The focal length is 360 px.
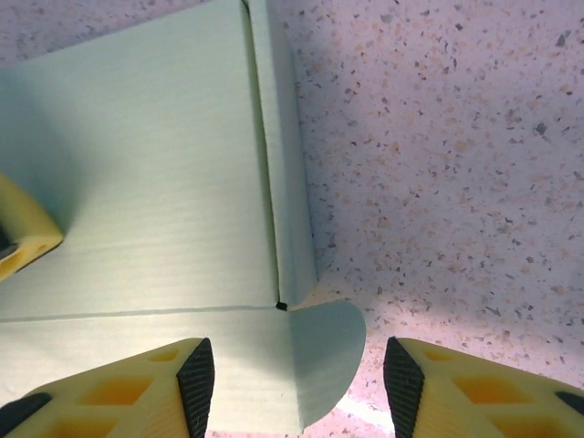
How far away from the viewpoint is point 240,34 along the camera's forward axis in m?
0.116

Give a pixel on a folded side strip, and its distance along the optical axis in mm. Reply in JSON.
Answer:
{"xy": [288, 182], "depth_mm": 117}

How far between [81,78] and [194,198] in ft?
0.230

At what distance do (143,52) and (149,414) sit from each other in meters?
0.121

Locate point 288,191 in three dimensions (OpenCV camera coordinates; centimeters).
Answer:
(-0.1, -1.0, 11.6)

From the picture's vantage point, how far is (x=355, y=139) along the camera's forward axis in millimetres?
145

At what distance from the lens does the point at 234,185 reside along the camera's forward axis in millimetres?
117

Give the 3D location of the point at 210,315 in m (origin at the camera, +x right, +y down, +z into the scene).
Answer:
(-0.024, 0.027, 0.103)

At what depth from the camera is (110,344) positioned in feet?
0.409

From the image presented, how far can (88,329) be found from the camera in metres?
0.128

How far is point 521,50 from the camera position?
0.129 meters

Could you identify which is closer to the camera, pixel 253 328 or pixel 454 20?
pixel 253 328

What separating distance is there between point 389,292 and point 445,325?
2.4 cm

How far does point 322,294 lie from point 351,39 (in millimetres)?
105

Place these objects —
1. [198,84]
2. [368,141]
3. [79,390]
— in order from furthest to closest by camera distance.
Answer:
[368,141] > [198,84] > [79,390]

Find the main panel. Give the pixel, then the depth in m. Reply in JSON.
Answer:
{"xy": [146, 173], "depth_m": 0.128}

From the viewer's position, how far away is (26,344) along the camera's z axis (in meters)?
0.139

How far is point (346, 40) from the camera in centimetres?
14.6

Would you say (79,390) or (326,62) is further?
(326,62)
